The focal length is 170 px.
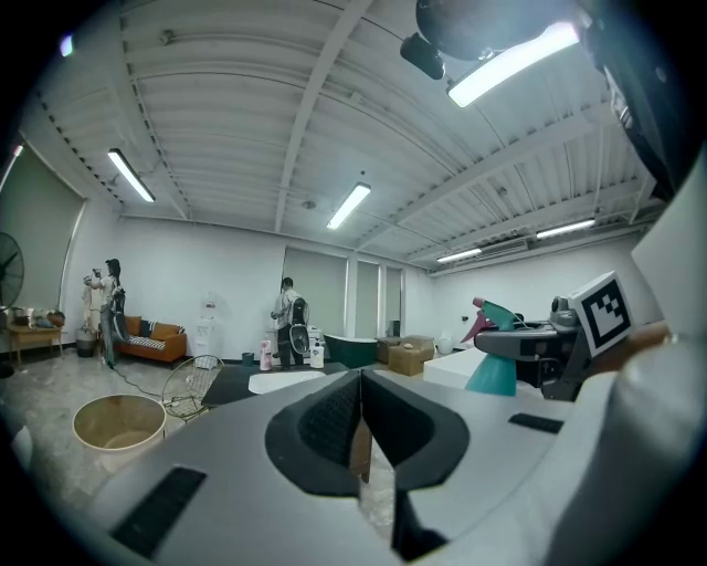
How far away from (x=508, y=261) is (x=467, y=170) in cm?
319.4

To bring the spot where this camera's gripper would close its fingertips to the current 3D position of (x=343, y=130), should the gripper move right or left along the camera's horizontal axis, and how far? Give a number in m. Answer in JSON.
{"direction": "left", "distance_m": 0.128}

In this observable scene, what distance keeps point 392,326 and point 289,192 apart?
4057 mm

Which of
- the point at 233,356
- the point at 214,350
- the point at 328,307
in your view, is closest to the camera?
the point at 214,350

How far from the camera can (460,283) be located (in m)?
4.559

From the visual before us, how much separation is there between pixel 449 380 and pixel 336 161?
2821 mm

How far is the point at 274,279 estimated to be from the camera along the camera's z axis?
329.4 centimetres

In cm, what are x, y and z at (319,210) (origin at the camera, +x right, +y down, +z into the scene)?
(-62.6, -129.1, 278.2)

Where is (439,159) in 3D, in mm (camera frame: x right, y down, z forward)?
(980, -1444, 1558)

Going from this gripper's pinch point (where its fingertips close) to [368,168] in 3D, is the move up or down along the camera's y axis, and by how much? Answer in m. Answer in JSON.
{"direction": "up", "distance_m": 1.479}

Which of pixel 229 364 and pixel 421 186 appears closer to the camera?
pixel 421 186

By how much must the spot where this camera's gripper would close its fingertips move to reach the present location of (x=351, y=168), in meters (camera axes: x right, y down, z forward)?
(-0.048, -1.483, 1.723)

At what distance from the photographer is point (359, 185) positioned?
5.706 feet

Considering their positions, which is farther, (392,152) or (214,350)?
(214,350)

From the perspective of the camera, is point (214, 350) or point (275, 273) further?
point (275, 273)

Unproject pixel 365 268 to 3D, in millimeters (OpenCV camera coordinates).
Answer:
(266, -402, 4393)

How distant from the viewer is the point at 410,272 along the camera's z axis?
4.976 metres

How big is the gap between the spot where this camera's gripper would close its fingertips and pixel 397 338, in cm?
389.9

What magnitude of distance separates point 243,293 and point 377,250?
3246mm

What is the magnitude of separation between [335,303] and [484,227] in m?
3.699

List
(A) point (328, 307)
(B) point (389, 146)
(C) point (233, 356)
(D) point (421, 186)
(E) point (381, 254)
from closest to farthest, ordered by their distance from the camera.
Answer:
(B) point (389, 146) → (D) point (421, 186) → (C) point (233, 356) → (A) point (328, 307) → (E) point (381, 254)

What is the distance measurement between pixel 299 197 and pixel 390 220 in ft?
5.320

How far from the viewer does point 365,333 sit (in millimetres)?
4142

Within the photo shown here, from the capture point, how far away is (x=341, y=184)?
212.7cm

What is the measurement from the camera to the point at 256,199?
237.8cm

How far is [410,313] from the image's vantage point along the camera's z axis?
15.601 feet

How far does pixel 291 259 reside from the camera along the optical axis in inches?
139.95
